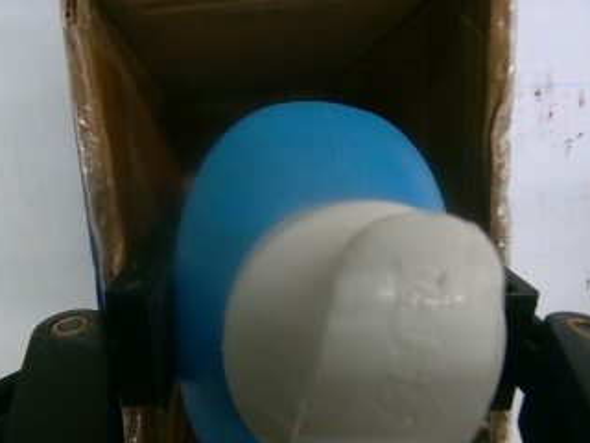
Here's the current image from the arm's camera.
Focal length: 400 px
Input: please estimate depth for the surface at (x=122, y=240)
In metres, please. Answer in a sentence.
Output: In camera coordinates, the surface at (x=122, y=240) has a depth of 0.077 metres.
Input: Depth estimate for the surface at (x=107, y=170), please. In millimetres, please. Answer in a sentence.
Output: Relative to the camera, the surface at (x=107, y=170) sits at a depth of 86 millimetres.
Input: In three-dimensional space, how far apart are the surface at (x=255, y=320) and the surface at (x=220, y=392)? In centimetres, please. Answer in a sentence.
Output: A straight line from the surface at (x=255, y=320) to the surface at (x=220, y=392) would be 2.1 centimetres long.
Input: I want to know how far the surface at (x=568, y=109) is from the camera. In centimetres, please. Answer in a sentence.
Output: The surface at (x=568, y=109) appears at a camera distance of 28.4 centimetres.
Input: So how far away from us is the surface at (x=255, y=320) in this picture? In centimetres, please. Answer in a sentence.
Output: The z-distance from the camera to the surface at (x=255, y=320) is 6.1 centimetres.
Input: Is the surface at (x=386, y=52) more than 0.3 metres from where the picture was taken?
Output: no
